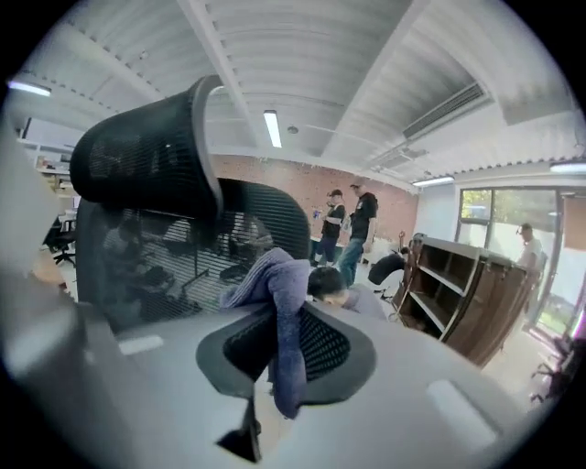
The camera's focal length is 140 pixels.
Say which is more distant from the camera: the surface at [211, 321] or the surface at [295, 273]. Tell me briefly.
Answer: The surface at [295, 273], I'd say.
camera to the cloth at [278, 311] distance pls
Report lengths in metres. Tell me briefly.
Answer: Roughly 0.085 metres.
How far away does the surface at [319, 348] sit from the point where this was shot? Report lengths in metres. Tell me briefly.
Answer: Estimated at 0.067 metres.
Let me know the depth of the surface at [242, 299]. Report lengths in metres. Tell me briefly.
Answer: Approximately 0.088 metres.
